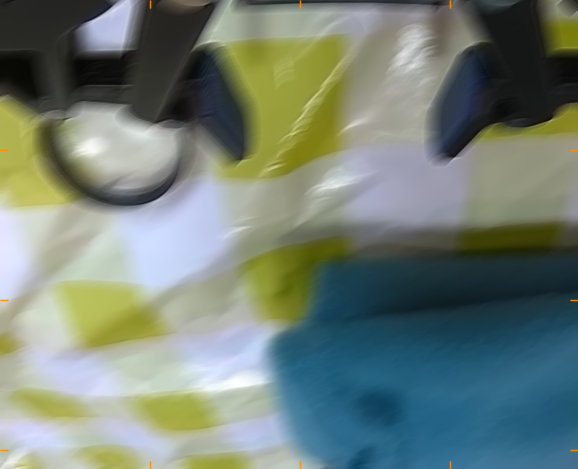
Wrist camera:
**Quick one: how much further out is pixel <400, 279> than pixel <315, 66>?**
6.2 centimetres

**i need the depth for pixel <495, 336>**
22.2 centimetres

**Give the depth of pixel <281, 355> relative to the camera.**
22.3 centimetres

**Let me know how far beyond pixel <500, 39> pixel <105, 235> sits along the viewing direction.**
17.8 centimetres

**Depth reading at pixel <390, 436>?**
24.2 centimetres

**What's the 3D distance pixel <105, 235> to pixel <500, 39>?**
21.5 centimetres

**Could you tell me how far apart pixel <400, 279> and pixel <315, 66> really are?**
11.2 centimetres

